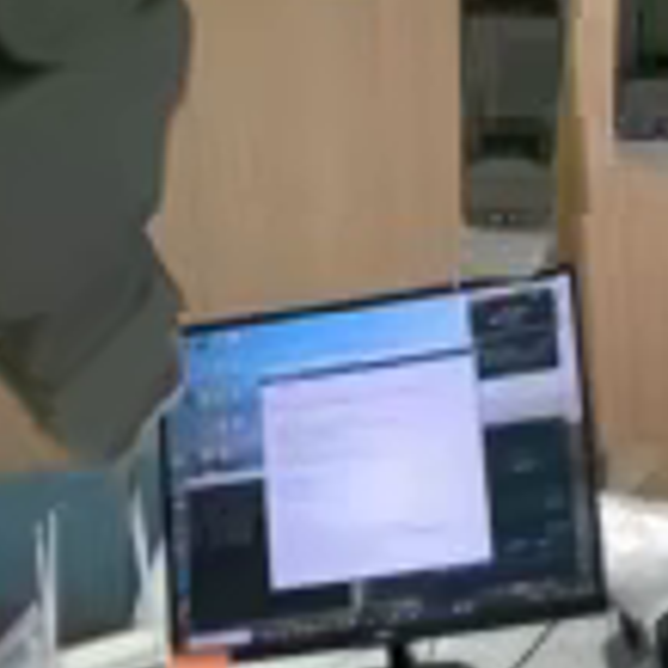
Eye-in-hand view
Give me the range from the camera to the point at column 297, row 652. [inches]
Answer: Seen from the camera, the point at column 297, row 652 lies at a depth of 41.8 in.
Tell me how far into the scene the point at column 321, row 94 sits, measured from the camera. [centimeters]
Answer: Measured from the camera, the point at column 321, row 94 is 274.1 cm away.
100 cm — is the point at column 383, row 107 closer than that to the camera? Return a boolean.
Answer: False
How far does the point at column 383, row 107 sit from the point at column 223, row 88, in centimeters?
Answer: The segment joining the point at column 223, row 88 and the point at column 383, row 107 has a length of 51.2 cm.
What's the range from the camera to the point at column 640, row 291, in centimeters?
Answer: The point at column 640, row 291 has a depth from the camera of 248.0 cm.
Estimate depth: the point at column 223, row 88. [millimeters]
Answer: The estimated depth of the point at column 223, row 88 from the camera is 2773 mm.
